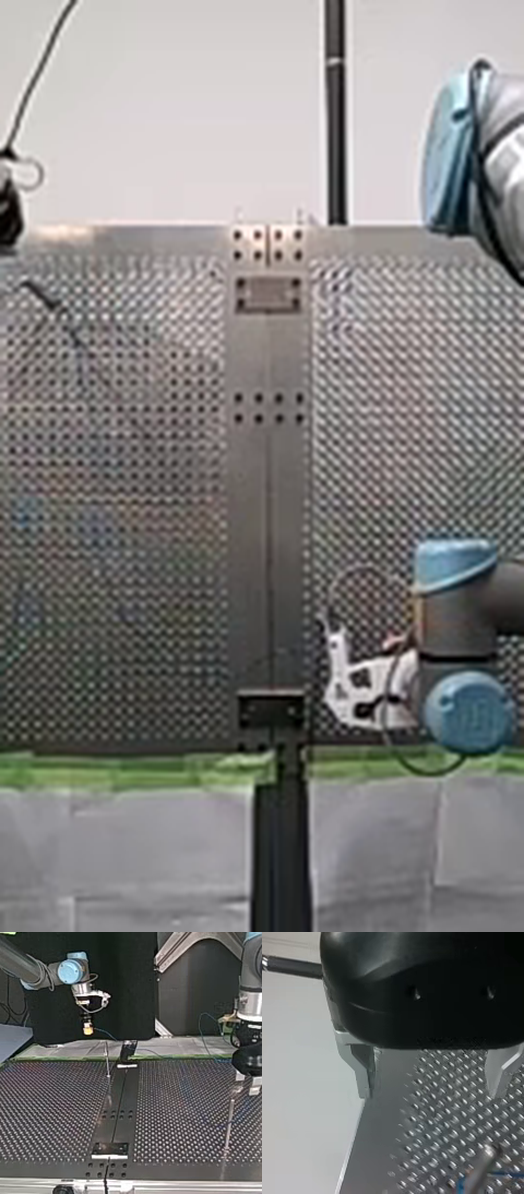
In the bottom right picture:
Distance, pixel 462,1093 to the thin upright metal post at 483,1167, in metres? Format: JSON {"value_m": 0.218}
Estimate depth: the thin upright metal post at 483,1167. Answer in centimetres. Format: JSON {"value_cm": 20.9}
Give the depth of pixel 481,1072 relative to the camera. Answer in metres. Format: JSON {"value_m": 0.449}
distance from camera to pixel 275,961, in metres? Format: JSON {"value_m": 0.640}
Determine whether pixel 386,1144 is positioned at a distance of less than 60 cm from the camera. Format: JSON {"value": true}
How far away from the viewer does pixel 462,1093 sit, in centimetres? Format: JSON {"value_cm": 42.3}
